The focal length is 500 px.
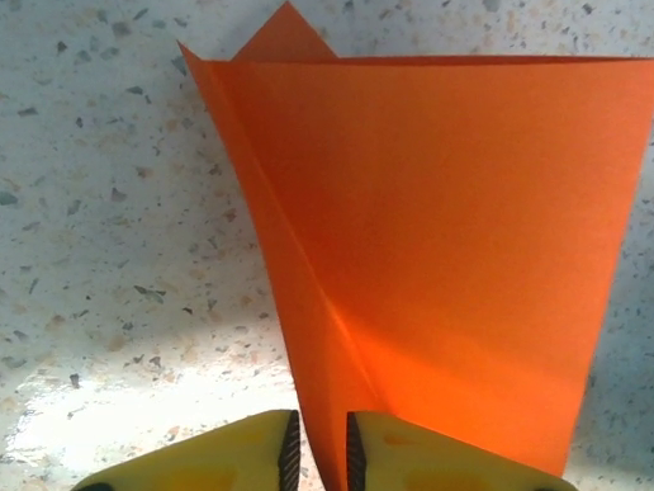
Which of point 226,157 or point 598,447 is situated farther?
point 598,447

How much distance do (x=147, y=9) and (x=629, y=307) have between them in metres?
0.154

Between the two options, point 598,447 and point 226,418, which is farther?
point 598,447

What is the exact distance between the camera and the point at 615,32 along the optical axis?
0.422ft

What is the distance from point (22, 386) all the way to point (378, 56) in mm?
107

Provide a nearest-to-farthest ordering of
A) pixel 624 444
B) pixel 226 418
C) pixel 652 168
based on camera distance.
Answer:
pixel 226 418
pixel 652 168
pixel 624 444

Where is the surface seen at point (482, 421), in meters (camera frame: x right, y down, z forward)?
(0.039, 0.045, 0.125)

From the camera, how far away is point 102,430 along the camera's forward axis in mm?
113

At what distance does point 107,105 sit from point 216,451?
0.070m

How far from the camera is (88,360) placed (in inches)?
4.27

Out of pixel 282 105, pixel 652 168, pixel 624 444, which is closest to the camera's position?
pixel 282 105

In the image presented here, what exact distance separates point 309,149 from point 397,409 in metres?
0.069

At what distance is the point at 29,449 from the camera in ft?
0.358

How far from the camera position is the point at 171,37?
0.099m

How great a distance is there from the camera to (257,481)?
6.4 centimetres

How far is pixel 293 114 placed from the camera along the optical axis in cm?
10.1

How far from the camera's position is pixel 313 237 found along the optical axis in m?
0.112

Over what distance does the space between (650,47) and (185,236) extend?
0.428ft

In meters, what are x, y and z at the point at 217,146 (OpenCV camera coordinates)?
(-0.024, -0.021, 0.106)

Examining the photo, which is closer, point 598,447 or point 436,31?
point 436,31

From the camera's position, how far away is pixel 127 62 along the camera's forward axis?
9.8cm

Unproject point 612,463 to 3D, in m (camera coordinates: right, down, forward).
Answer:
(0.097, 0.074, 0.166)

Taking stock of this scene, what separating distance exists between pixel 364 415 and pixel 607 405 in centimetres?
11.4
